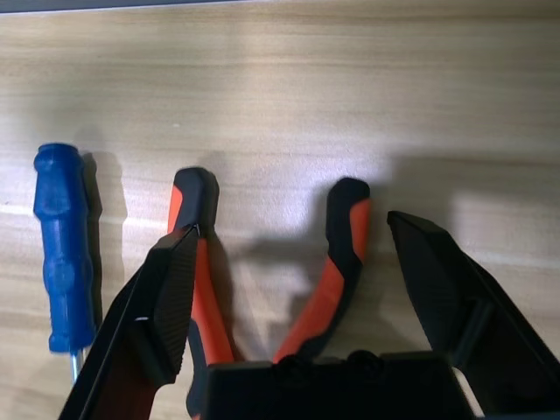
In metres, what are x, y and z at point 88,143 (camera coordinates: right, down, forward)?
(-0.090, -0.032, 0.162)

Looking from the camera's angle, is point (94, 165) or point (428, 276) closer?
point (428, 276)

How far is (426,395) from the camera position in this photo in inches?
2.37

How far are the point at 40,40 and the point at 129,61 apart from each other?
0.053 metres

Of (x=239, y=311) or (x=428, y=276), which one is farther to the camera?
(x=239, y=311)

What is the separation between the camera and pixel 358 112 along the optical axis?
13.7cm

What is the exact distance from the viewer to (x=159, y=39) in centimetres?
15.7

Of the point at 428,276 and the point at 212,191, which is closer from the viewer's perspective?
the point at 428,276

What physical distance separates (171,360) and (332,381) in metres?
0.045

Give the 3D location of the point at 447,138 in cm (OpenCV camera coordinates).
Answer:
(6.4, -2.7, 13.0)

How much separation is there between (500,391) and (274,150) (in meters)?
0.107

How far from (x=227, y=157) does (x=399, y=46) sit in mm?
82

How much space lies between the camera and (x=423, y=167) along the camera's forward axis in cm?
13.1

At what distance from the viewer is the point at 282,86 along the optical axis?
0.144m

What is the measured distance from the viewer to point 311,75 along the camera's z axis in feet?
0.465

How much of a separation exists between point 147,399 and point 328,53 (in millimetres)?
135

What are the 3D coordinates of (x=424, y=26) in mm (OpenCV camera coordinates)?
(57, -72, 133)

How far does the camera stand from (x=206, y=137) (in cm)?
15.0

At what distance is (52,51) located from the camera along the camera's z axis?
169mm

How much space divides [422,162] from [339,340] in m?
0.077

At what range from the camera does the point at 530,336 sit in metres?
0.071
